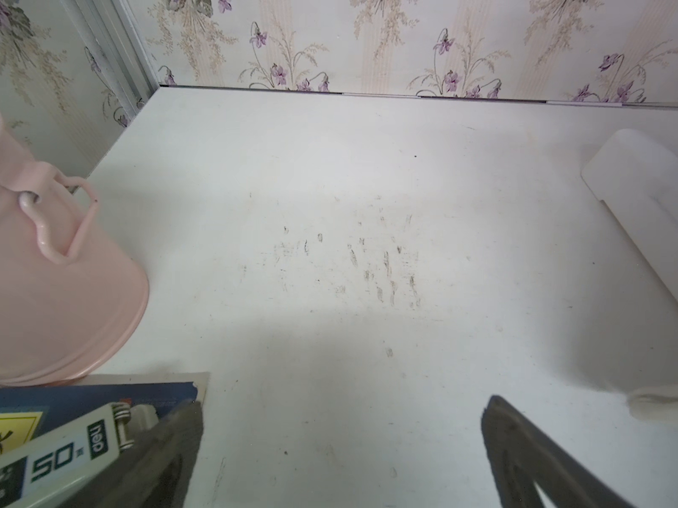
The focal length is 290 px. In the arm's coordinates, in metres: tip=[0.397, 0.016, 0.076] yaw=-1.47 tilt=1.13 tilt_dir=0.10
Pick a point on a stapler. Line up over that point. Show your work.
Stapler: pixel (56, 457)
Where the gripper would land: (343, 439)
Gap right in the image: about -0.110 m
Gap up in the image: about -0.010 m
Image right, in the arm's axes = (cos(yaw), sin(yaw)) = (cos(-1.47), sin(-1.47)) = (0.101, -0.995)
Image up, in the arm's axes = (-sin(yaw), cos(yaw)) = (0.995, 0.101)
Move = gap right * image right + gap up * image up = -0.110 * (0.101, -0.995) + (-0.010) * (0.995, 0.101) = (-0.021, 0.108) m
Target = tip + move = (0.397, 0.016) + (-0.021, 0.108) = (0.376, 0.124) m
Length of the move = sqrt((-0.021)^2 + 0.108^2) = 0.110 m
Lined up to begin with (within 0.02 m)? 0.110 >= 0.02, so no
